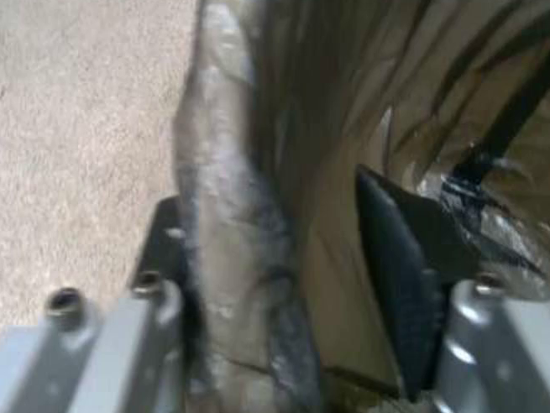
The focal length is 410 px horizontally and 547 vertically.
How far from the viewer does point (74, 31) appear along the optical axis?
40.5 cm

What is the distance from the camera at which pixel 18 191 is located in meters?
0.354

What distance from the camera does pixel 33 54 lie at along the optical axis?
0.397m

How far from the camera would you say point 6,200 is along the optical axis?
1.152 ft

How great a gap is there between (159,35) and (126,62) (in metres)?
0.039

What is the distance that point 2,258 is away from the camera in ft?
1.098

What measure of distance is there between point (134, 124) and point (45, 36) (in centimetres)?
13.2

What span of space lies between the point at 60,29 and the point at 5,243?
175 millimetres

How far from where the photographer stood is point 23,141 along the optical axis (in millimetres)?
369

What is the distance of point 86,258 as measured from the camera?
1.102 feet

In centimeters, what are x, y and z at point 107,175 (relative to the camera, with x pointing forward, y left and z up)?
(35.9, 15.0, 2.1)

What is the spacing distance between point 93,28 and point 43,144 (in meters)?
0.106

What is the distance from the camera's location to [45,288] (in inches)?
12.91

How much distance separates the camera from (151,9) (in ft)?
1.350

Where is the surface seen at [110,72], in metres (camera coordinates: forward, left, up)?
(0.390, 0.161, 0.099)

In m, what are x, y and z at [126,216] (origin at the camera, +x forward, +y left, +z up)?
(0.346, 0.128, -0.006)
